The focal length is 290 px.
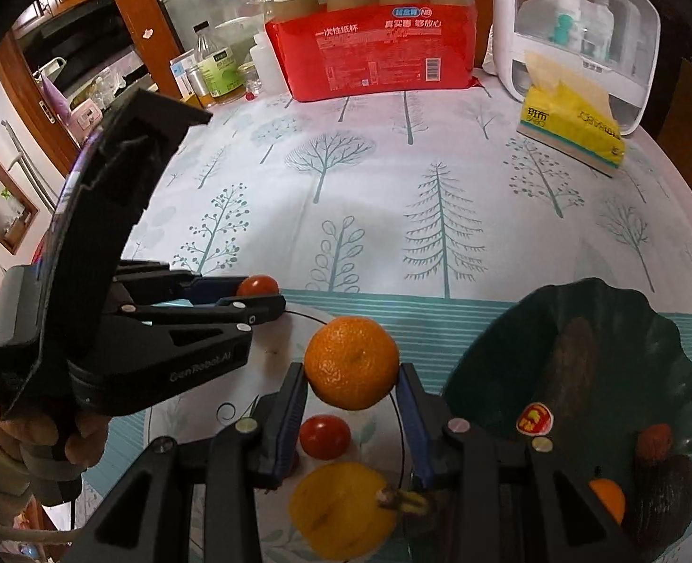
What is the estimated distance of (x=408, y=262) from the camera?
203 millimetres

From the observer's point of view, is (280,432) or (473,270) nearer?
(280,432)

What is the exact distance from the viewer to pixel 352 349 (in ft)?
0.351

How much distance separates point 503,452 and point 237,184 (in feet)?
1.075

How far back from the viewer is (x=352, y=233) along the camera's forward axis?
226mm

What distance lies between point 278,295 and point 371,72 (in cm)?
34.6

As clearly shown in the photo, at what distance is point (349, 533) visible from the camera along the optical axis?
8.4 cm

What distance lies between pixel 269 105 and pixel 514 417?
1.686 feet

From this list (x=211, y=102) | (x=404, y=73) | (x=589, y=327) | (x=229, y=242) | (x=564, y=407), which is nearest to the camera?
(x=564, y=407)

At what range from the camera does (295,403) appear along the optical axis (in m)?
0.095

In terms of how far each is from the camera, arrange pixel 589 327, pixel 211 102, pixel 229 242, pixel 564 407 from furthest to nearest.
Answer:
pixel 211 102
pixel 229 242
pixel 589 327
pixel 564 407

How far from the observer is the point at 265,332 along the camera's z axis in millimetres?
195

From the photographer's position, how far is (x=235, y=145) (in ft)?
1.150

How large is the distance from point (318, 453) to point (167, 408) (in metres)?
0.131

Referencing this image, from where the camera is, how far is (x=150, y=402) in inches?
3.02

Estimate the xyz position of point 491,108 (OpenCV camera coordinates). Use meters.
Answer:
(0.196, -0.241, 0.307)

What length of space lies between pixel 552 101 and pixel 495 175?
0.137 metres

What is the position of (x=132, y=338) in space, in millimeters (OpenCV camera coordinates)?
(-77, 19, 81)

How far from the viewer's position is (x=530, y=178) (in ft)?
0.749

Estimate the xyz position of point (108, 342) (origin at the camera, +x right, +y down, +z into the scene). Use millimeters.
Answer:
(-81, 19, 72)

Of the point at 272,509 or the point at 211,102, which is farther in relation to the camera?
the point at 211,102

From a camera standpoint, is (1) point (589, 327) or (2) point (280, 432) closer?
(2) point (280, 432)
